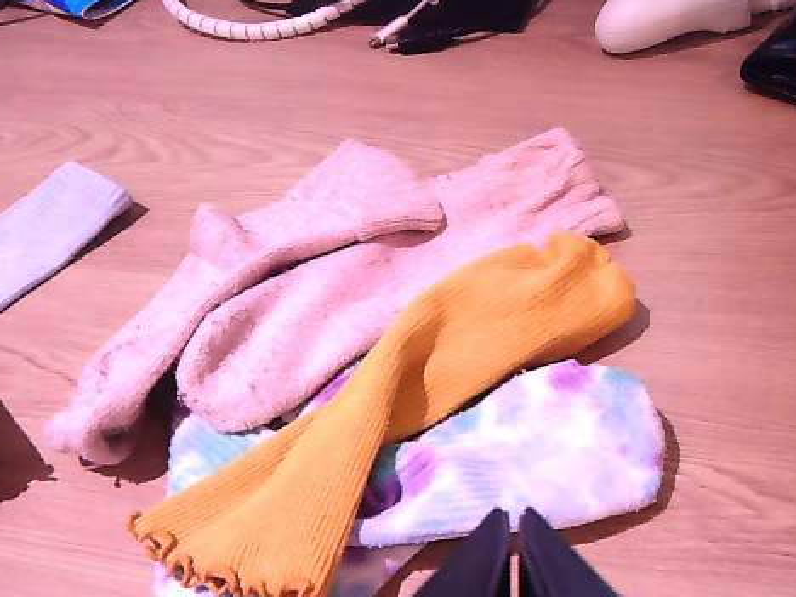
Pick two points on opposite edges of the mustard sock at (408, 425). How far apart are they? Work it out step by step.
Actual size ≈ 20.8 cm
Edge pixels: (201, 584), (618, 265)
Size in the image = √((618 - 201)² + (584 - 265)²) = 525 px
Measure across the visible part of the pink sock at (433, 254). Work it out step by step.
Actual size ≈ 22.2 cm
Edge pixels: (181, 392), (589, 170)
Size in the image = √((589 - 181)² + (392 - 170)²) = 464 px
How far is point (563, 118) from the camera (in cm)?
46.7
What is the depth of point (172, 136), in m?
0.487
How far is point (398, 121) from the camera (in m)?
0.479
